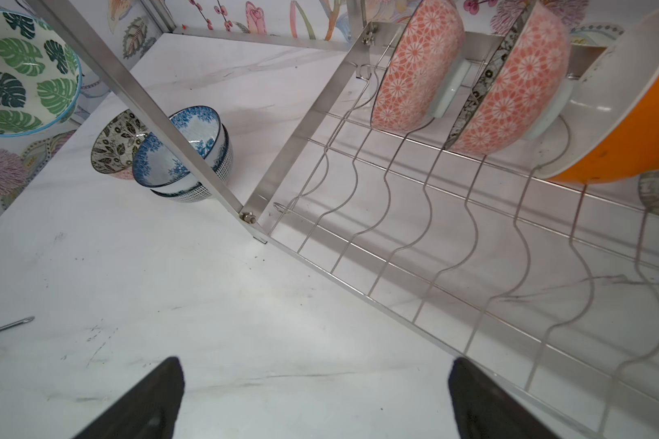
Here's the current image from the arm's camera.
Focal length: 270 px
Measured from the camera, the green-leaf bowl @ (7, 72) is 28.3 cm away.
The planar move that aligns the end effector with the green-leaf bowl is 32.3 cm to the left and 8.9 cm up.
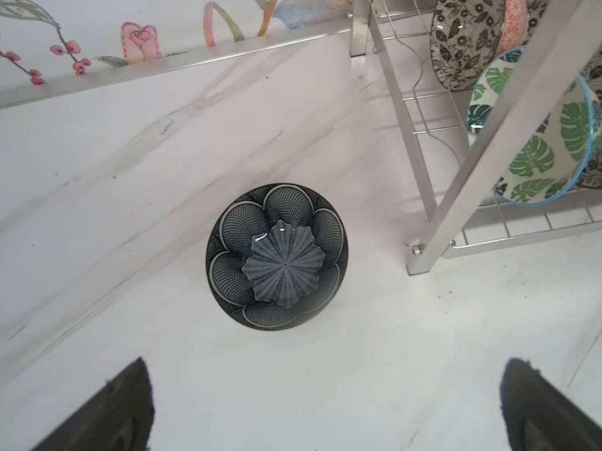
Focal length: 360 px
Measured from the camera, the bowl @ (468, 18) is 38.9 cm away.
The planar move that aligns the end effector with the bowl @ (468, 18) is 15.3 cm to the right and 5.9 cm up.
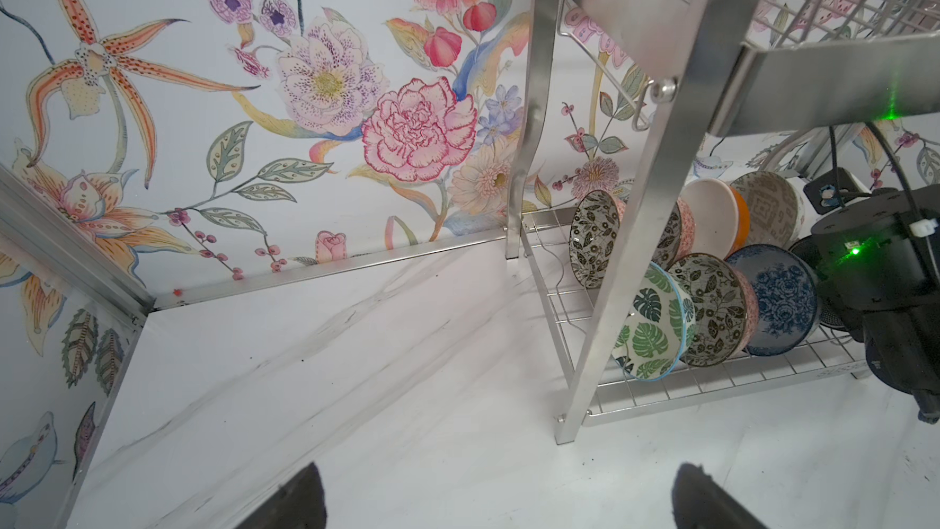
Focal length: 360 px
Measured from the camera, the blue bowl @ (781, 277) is 40.3 cm away.
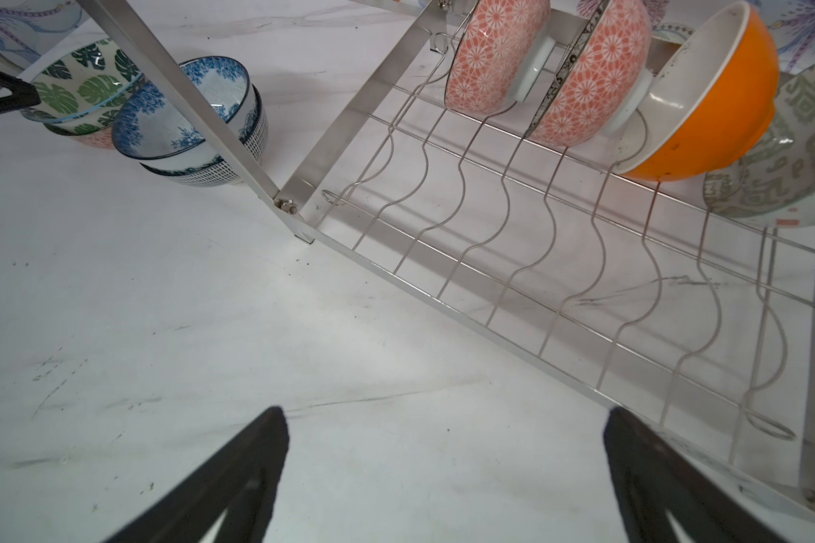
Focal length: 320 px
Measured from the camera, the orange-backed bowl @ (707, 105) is 18.6 cm away.
